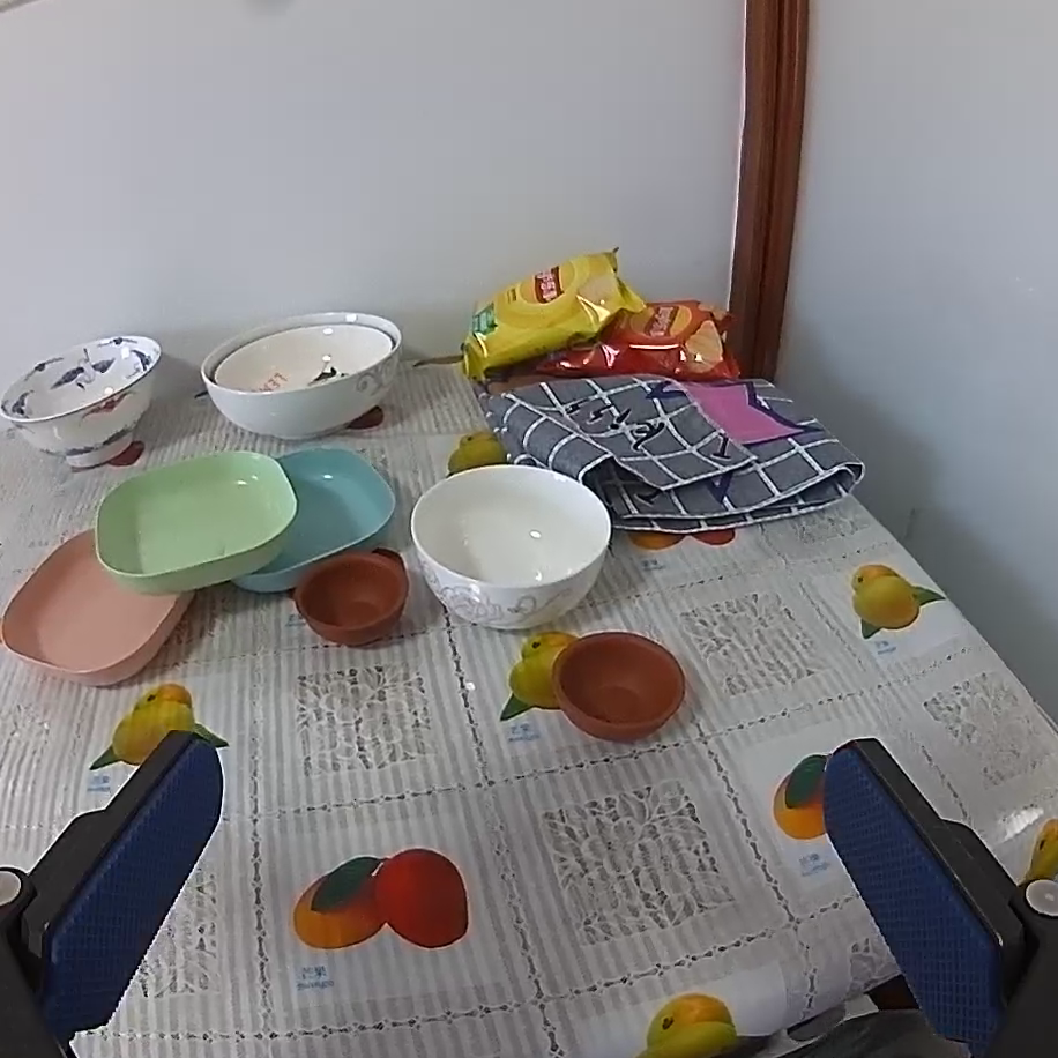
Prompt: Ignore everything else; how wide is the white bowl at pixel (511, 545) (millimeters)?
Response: roughly 118 millimeters

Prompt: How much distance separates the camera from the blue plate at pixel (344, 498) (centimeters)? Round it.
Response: Estimated at 54 centimeters.

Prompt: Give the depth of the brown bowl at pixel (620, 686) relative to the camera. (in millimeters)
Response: The camera is 392 millimeters from the brown bowl at pixel (620, 686).

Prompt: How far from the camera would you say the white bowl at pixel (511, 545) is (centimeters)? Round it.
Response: 48 centimeters, roughly.

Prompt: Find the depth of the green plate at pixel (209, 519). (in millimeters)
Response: The depth is 478 millimeters.

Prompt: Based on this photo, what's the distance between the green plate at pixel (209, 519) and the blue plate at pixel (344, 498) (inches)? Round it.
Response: Approximately 4 inches.

